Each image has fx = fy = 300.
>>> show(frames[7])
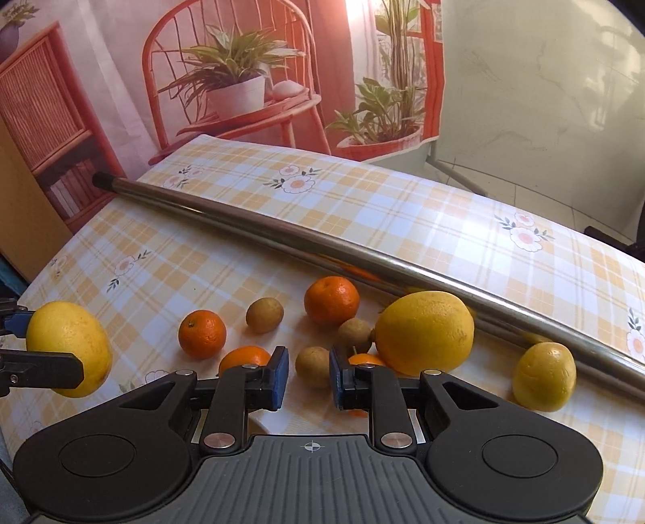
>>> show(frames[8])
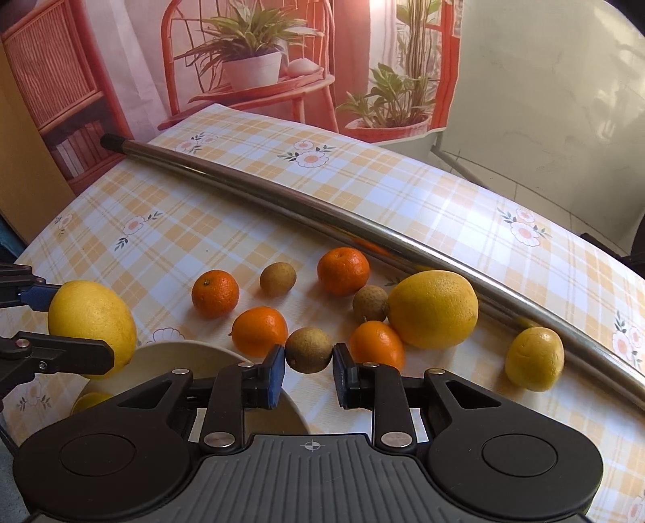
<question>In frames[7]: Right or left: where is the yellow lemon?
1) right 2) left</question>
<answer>1)</answer>
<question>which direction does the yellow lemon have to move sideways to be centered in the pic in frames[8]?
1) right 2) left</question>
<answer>1)</answer>
